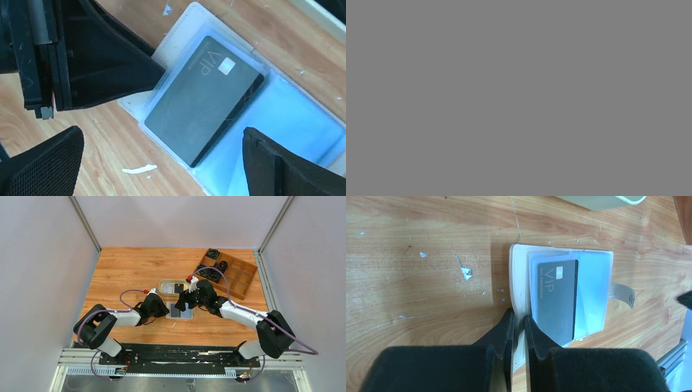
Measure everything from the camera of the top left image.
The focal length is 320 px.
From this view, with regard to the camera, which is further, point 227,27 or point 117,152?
point 117,152

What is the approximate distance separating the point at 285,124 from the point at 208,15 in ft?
0.337

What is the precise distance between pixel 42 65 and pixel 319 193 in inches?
6.67

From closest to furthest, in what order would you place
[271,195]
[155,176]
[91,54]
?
1. [271,195]
2. [91,54]
3. [155,176]

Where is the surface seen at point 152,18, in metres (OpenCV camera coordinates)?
(-0.018, -0.069, 0.276)

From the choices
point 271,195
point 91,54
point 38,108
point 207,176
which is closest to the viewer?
point 271,195

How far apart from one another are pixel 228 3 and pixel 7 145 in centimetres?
26.9

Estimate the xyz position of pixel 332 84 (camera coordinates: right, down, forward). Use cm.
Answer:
(10.7, -0.9, 21.5)

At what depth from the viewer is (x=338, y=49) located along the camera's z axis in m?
0.214

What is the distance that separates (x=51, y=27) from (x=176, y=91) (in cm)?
10.4

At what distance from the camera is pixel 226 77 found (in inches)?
9.09

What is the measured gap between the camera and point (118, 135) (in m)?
0.285

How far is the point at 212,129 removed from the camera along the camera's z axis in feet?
0.770

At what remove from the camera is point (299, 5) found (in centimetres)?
21.0

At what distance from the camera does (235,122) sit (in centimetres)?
23.2

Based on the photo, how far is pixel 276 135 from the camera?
0.723ft

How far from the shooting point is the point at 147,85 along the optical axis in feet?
0.812

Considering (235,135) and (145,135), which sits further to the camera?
(145,135)

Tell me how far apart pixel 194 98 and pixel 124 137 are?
0.258ft

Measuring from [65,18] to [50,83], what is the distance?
0.041 m

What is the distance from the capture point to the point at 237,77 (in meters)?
0.228

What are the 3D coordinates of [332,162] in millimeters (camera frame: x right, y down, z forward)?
(105, 42, 210)
